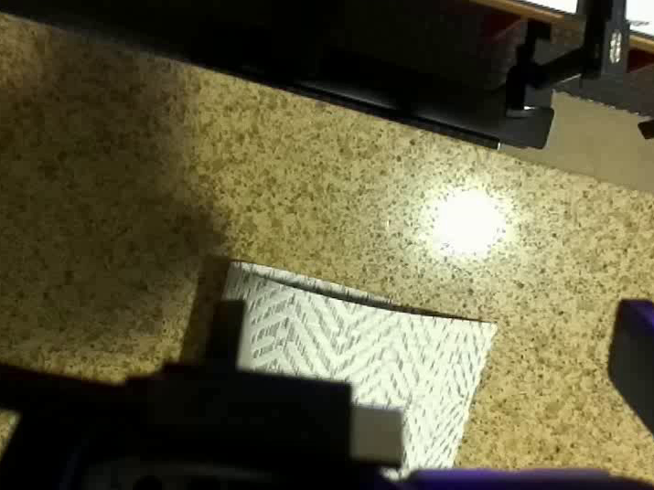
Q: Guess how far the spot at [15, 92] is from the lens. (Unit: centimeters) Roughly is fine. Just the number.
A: 43
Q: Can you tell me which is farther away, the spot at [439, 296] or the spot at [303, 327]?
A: spot at [439, 296]
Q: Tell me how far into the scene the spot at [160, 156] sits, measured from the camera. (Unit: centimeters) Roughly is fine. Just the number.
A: 44
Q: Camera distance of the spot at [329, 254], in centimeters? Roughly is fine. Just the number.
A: 46
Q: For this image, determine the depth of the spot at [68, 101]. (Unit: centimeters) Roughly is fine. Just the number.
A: 44
